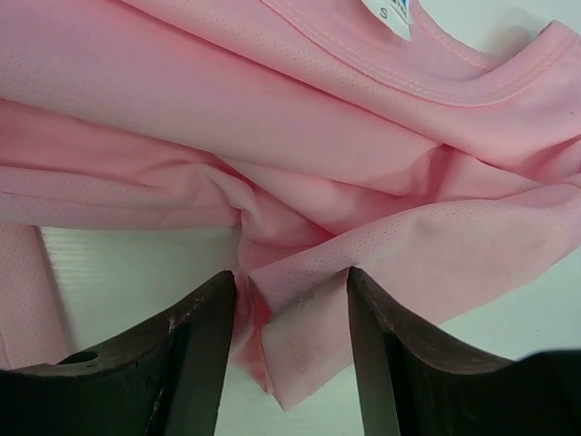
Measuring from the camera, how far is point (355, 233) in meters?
0.151

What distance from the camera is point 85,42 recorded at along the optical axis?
0.344ft

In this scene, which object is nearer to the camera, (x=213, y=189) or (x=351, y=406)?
(x=213, y=189)

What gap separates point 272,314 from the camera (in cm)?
15.8

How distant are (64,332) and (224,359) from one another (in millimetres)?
65

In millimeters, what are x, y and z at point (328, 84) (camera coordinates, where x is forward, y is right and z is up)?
(136, 12, 44)

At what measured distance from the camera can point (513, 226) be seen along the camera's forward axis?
0.156 m

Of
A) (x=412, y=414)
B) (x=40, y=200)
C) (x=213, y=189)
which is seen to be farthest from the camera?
(x=213, y=189)

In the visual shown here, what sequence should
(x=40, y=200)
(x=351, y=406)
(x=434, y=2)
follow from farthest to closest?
(x=351, y=406) → (x=434, y=2) → (x=40, y=200)

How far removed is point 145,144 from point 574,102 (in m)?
0.171

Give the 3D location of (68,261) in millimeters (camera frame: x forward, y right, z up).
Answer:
(145, -76, -15)

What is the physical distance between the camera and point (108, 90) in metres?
0.107

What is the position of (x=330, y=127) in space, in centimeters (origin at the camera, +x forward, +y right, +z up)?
(14.3, 1.4, 3.1)

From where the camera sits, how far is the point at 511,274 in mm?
169

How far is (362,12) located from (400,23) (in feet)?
0.045

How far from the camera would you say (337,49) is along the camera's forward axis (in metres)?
0.134

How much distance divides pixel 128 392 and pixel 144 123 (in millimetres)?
76

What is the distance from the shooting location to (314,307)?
155 mm

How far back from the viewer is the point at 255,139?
131 mm

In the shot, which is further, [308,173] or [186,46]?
[308,173]

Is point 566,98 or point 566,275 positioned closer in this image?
point 566,98

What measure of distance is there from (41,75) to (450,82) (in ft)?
0.437

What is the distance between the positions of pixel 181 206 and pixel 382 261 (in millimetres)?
76
